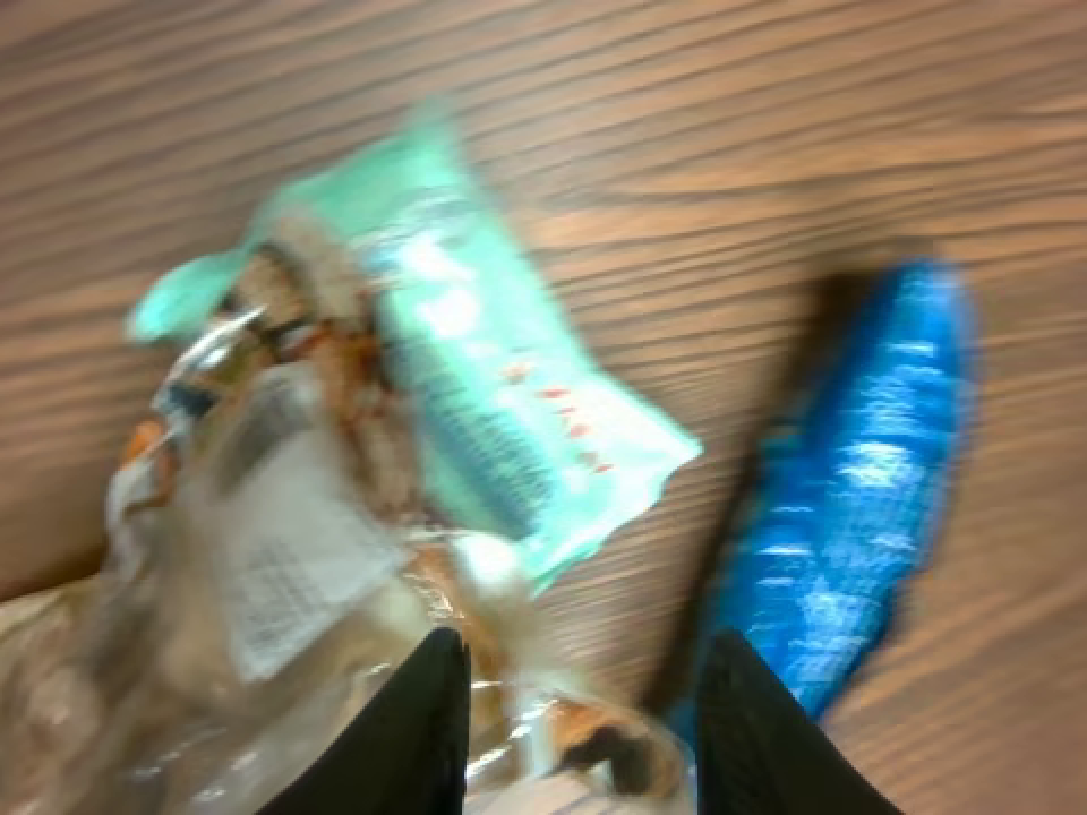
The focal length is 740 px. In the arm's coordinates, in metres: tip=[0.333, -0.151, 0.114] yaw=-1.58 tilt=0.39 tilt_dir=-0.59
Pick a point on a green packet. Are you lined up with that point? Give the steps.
Green packet: at (553, 453)
Spot straight below the gripper: (515, 555)
Offset right in the picture ~ 0.018 m
Offset up in the picture ~ 0.009 m
Picture right, in the arm's axes = (cos(yaw), sin(yaw)) = (cos(-1.58), sin(-1.58)) = (-0.009, -1.000)
Picture up, in the arm's axes = (-sin(yaw), cos(yaw)) = (1.000, -0.009)
Move = offset right * picture right + offset up * picture up = 0.018 * (-0.009, -1.000) + 0.009 * (1.000, -0.009) = (0.009, -0.018) m
Goal = tip + move = (0.333, -0.151) + (0.009, -0.018) = (0.342, -0.169) m
Distance to move = sqrt(0.009**2 + (-0.018)**2) = 0.02012 m
Lined up (within 0.02 m)? 0.02012 >= 0.02, so no
